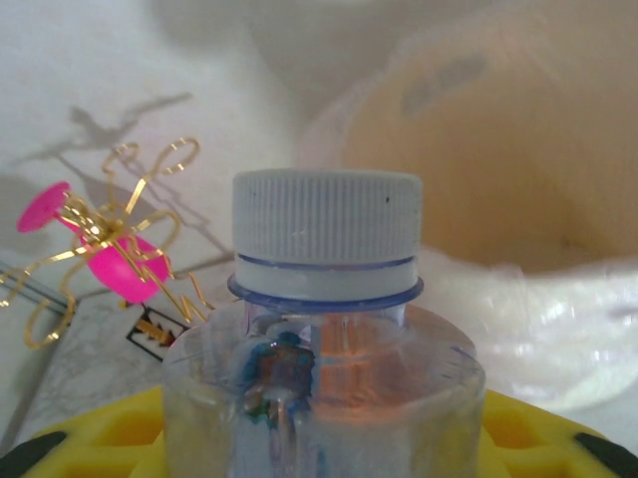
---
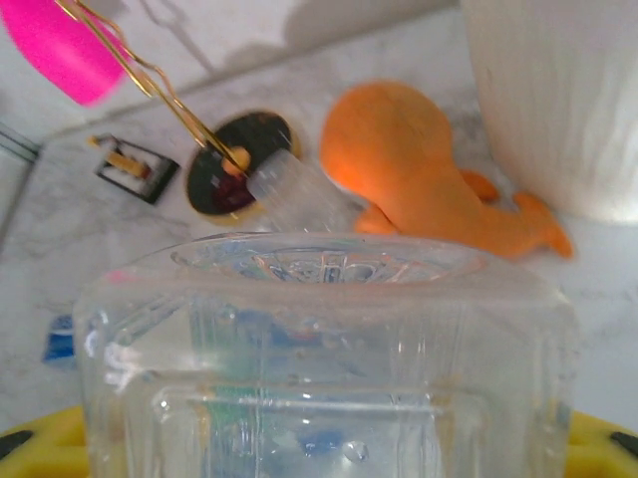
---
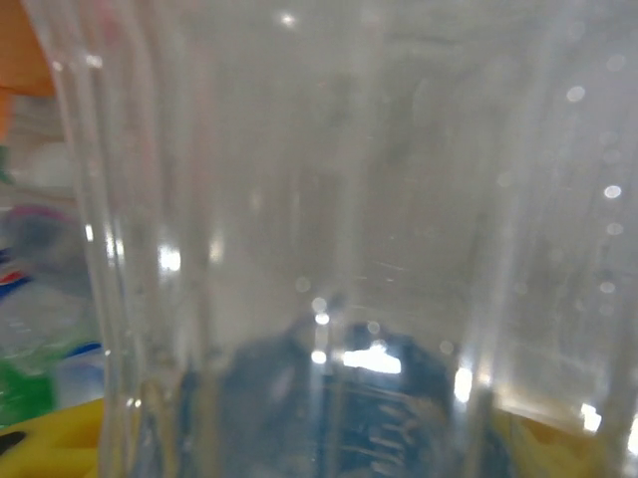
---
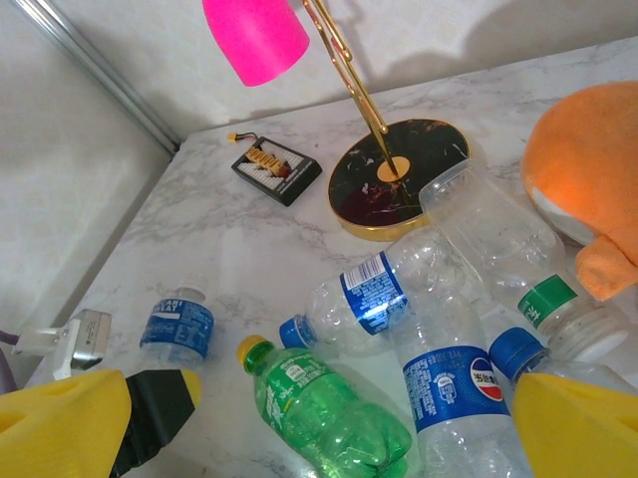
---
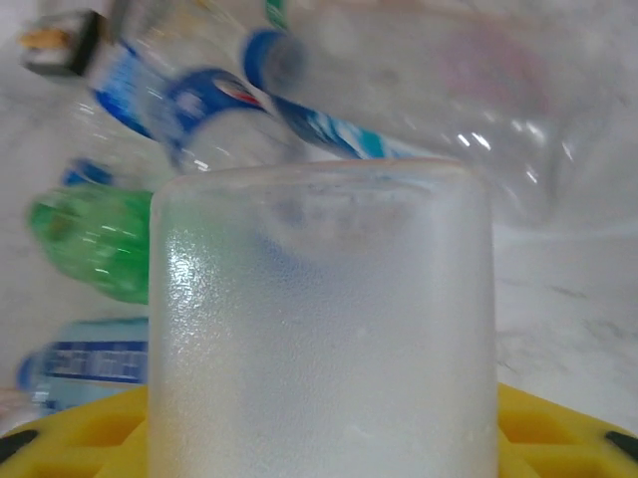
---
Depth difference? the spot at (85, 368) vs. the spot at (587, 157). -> 1.2 inches
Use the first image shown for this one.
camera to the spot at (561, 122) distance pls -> 14.1 inches
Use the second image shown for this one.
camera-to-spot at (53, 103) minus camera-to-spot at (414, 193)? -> 13.4 inches
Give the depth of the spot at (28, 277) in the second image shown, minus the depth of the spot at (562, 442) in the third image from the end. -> 20.5 inches
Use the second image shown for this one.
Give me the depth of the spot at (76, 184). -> 24.7 inches
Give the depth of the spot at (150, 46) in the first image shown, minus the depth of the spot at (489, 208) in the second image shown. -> 4.3 inches
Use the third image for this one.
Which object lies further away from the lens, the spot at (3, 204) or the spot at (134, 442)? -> The spot at (3, 204)
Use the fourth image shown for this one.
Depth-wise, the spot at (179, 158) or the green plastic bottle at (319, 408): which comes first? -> The green plastic bottle at (319, 408)
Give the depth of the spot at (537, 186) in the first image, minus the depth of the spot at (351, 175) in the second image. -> 3.5 inches
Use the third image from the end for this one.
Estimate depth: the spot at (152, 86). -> 8.3 inches
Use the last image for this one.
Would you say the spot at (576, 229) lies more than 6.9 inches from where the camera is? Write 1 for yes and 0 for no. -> 0
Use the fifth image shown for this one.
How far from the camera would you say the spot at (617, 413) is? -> 4.6 inches
